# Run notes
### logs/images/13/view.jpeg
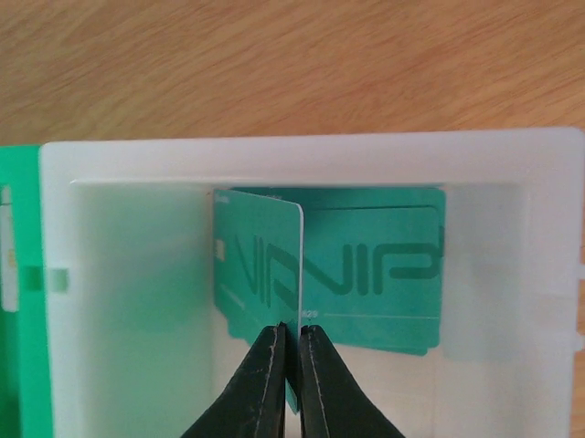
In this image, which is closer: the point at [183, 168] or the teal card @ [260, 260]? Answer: the point at [183, 168]
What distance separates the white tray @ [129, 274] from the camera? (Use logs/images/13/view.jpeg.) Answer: 10.9 cm
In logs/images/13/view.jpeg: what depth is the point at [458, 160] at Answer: 7.2 cm
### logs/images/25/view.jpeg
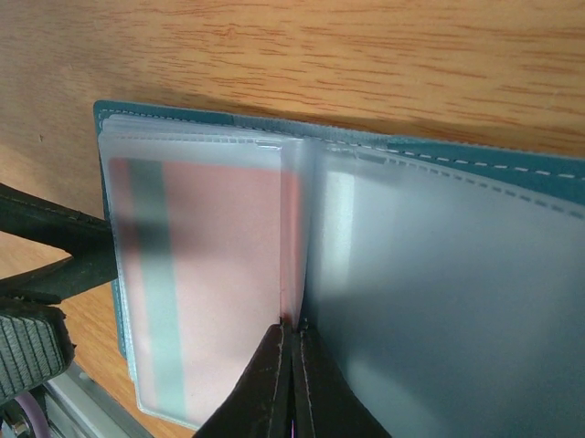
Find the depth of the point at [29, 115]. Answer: 16.2 cm
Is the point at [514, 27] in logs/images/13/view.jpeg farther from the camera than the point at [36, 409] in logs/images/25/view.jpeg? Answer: no
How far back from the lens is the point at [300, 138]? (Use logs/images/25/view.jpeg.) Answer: 7.9 cm
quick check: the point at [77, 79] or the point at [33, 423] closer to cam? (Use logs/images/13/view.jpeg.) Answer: the point at [33, 423]
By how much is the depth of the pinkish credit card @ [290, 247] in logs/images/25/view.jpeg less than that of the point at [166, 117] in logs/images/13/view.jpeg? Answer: 8.7 cm
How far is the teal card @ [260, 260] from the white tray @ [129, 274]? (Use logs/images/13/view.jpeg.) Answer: 4.2 cm
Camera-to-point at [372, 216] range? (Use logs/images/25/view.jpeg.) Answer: 7.5 cm
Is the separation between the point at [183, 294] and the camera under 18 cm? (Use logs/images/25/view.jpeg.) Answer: yes
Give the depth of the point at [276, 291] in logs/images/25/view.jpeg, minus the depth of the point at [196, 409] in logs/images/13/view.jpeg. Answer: -6.5 cm
